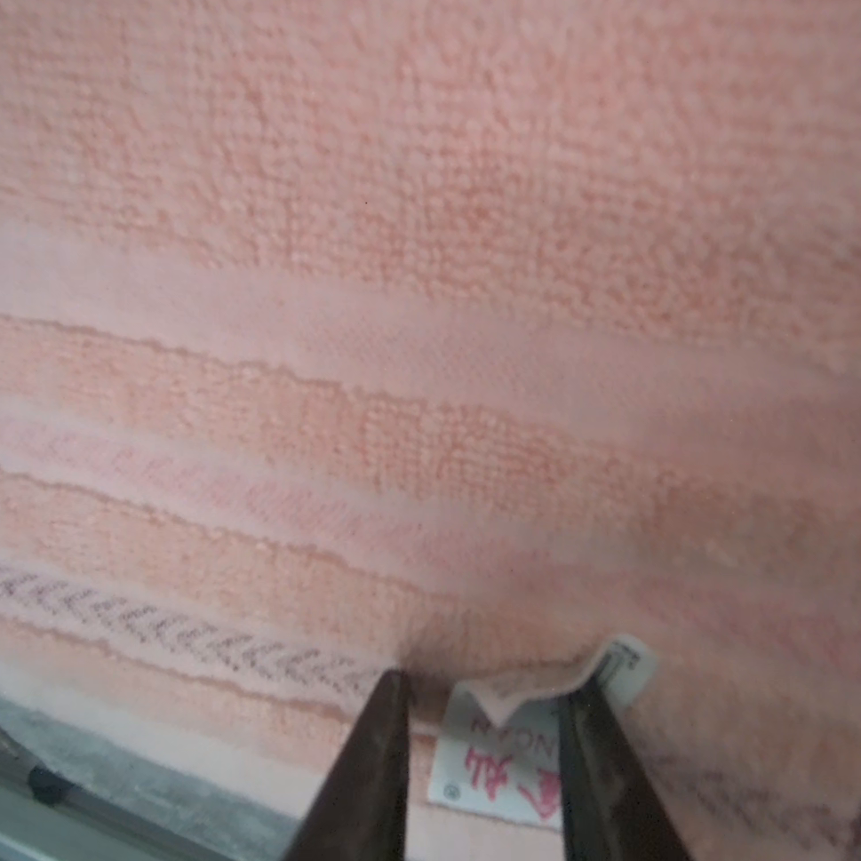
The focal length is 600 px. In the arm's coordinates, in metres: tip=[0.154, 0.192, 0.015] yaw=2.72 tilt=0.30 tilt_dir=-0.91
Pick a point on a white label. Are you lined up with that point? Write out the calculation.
White label: at (498, 744)
Spot straight below the gripper: (481, 702)
Gap right in the image ≈ 0.004 m
Gap up in the image ≈ -0.004 m
Image right, in the arm's axes = (cos(yaw), sin(yaw)) = (cos(2.72), sin(2.72)) = (-0.912, 0.409)
Image up, in the arm's axes = (-sin(yaw), cos(yaw)) = (-0.409, -0.912)
Move = gap right × image right + gap up × image up = 0.004 × (-0.912, 0.409) + (-0.004) × (-0.409, -0.912) = (-0.002, 0.005) m
Goal = tip + move = (0.154, 0.192) + (-0.002, 0.005) = (0.152, 0.197) m
Distance to move = √((-0.002)² + 0.005²) = 0.005 m
Lined up (within 0.02 m)? 0.005 < 0.02, so yes
